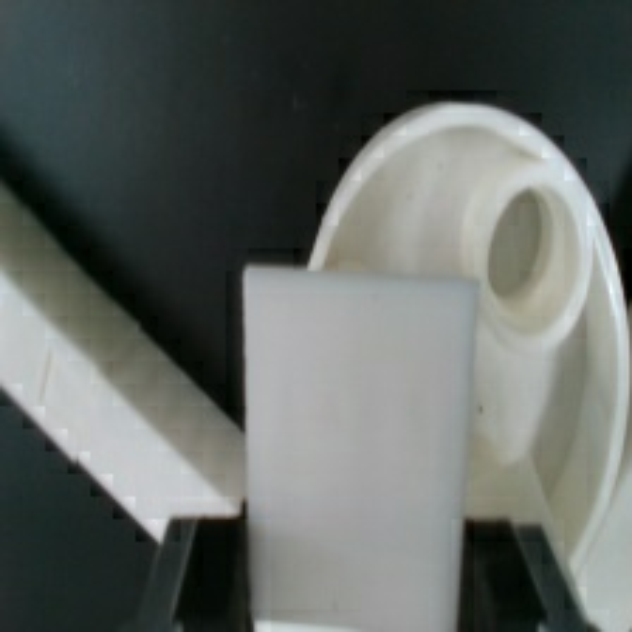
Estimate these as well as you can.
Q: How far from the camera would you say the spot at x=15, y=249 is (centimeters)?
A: 15.4
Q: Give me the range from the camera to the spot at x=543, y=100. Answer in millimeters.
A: 153
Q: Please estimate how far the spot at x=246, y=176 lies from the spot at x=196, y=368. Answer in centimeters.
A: 4.8
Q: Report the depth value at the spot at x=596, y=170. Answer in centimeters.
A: 15.4
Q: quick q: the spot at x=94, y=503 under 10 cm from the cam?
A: No
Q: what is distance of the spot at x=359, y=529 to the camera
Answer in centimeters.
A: 8.1
